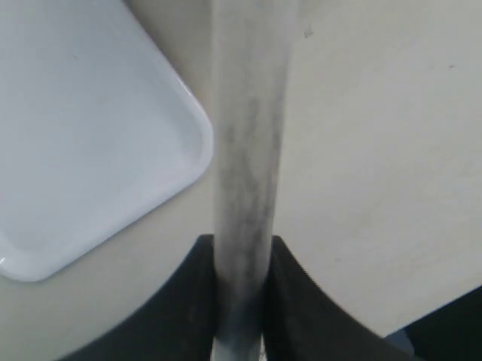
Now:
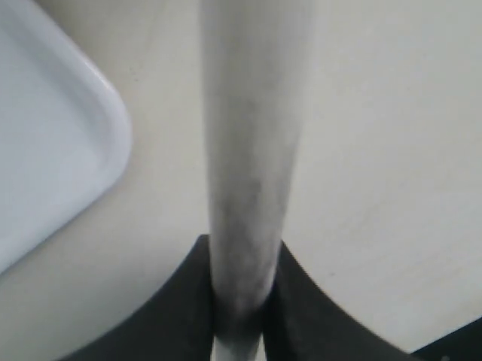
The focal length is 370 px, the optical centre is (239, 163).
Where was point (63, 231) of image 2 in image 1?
[152, 213]
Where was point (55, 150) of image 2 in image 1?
[159, 156]
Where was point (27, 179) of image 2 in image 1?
[136, 174]
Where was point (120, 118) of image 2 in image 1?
[206, 137]
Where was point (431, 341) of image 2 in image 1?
[412, 322]
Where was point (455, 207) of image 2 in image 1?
[425, 214]
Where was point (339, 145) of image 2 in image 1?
[346, 165]
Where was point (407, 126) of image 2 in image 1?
[391, 155]
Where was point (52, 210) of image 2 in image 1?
[148, 197]
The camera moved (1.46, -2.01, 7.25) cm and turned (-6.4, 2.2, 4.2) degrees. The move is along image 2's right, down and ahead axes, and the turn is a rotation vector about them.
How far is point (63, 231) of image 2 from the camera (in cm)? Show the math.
Match in image 1: (152, 213)
Lens distortion: small
Without the rotation = (152, 213) rotated by (6.4, -2.2, -4.2) degrees = (140, 178)
Shift in x = 140 - 63 = 77 px
Pixels from centre = 140 - 239 = -99 px
Depth = (focal length * move right - pixels from centre * move ahead) / shift = (370 * 1.46 - (-99) * 7.25) / 77 = (540.2 - (-717.75)) / 77 = 1257.95 / 77 = 16.3 cm
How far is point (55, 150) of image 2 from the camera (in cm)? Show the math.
Match in image 1: (159, 156)
Lens distortion: small
Without the rotation = (159, 156) rotated by (6.4, -2.2, -4.2) degrees = (141, 121)
Shift in x = 141 - 55 = 86 px
Pixels from centre = 141 - 239 = -98 px
Depth = (focal length * move right - pixels from centre * move ahead) / shift = (370 * 1.46 - (-98) * 7.25) / 86 = (540.2 - (-710.5)) / 86 = 1250.7 / 86 = 14.5 cm
